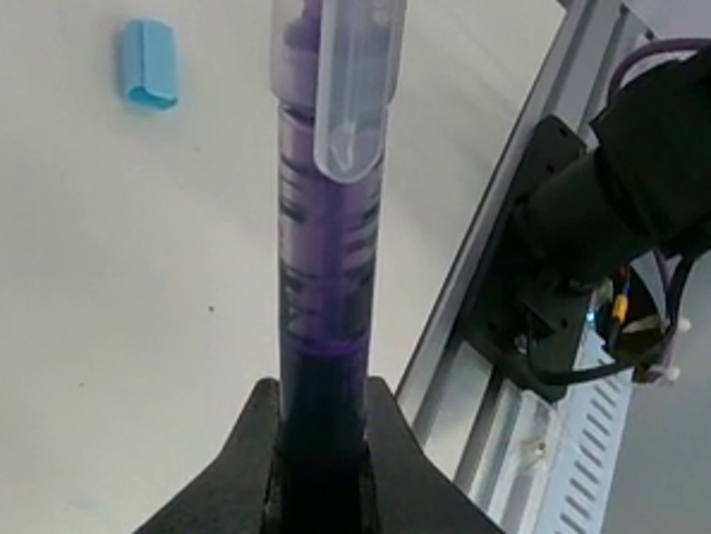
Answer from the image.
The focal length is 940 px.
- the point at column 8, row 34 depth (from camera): 39 cm
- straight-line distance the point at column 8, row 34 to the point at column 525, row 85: 34 cm
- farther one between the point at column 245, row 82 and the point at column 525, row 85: the point at column 525, row 85
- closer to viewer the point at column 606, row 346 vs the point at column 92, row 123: the point at column 92, row 123
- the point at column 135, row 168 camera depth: 40 cm
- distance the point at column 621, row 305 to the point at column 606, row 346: 3 cm
